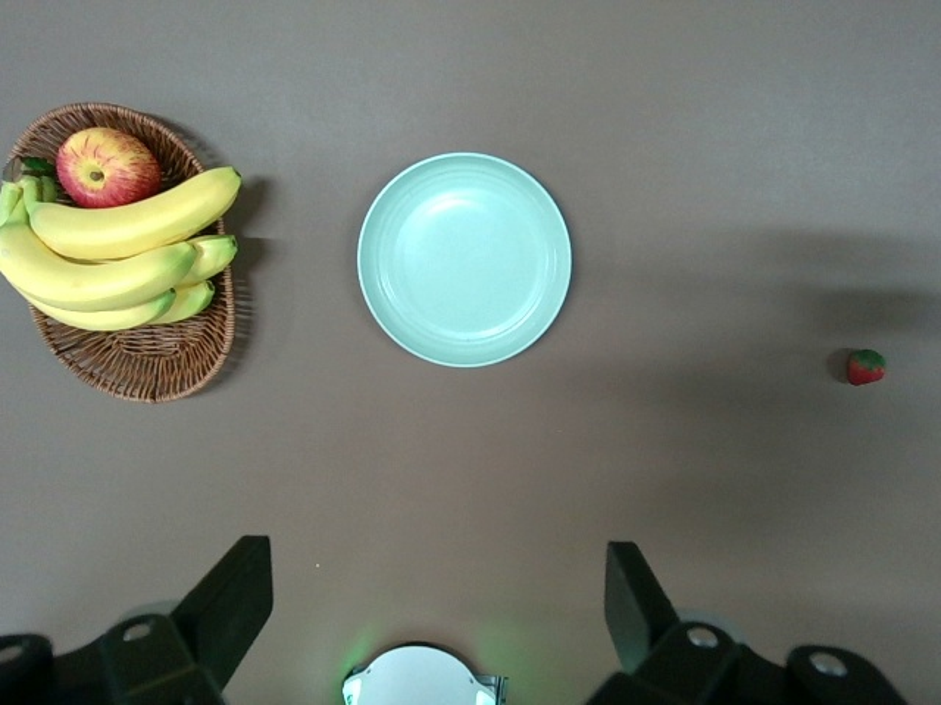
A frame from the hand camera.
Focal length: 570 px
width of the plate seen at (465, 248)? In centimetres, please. 19.9 centimeters
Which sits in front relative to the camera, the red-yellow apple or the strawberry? The red-yellow apple
